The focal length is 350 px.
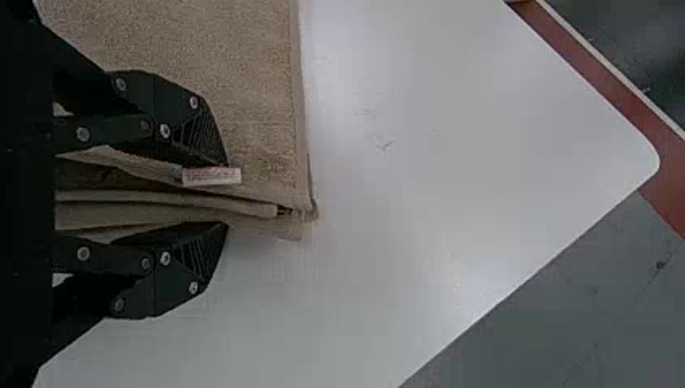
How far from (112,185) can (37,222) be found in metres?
0.097

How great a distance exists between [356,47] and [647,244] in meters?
1.900

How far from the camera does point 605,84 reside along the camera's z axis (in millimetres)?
2335

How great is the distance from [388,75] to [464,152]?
9.9 centimetres

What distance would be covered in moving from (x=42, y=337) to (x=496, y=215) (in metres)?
0.269

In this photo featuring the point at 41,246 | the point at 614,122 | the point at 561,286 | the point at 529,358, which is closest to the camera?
the point at 41,246

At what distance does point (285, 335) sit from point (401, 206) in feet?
0.386

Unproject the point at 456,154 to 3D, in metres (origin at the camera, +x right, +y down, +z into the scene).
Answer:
(0.091, -0.032, 0.295)

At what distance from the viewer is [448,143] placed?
0.299 meters

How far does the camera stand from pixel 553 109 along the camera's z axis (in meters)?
0.375

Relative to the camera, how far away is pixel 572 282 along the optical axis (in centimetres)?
134.8

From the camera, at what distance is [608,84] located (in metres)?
2.331

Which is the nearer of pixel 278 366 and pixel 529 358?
pixel 278 366

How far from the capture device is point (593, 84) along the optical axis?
232.4 centimetres

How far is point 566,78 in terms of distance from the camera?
417 millimetres

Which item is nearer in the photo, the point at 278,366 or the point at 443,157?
the point at 278,366

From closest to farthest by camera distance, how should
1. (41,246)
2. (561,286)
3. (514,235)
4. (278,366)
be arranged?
(41,246) → (278,366) → (514,235) → (561,286)

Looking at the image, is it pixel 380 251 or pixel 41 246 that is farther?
pixel 380 251

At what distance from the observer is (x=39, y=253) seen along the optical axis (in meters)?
0.102

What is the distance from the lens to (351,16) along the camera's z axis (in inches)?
13.83

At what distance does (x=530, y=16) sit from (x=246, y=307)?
302.6 cm

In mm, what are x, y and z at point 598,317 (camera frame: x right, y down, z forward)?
(936, 467, 1296)

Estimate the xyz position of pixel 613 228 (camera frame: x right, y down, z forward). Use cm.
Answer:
(120.9, 16.5, 158.4)
